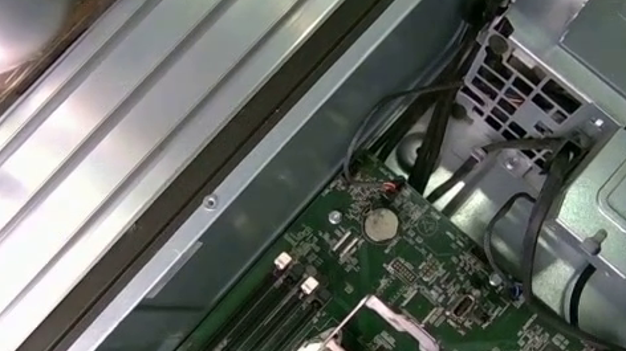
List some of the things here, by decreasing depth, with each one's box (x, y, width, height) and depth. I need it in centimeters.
black cable: [426, 156, 53, 47], 32.9 cm
black cable: [408, 24, 72, 171], 32.7 cm
black cable: [568, 264, 29, 63], 30.9 cm
black cable: [481, 136, 89, 18], 28.2 cm

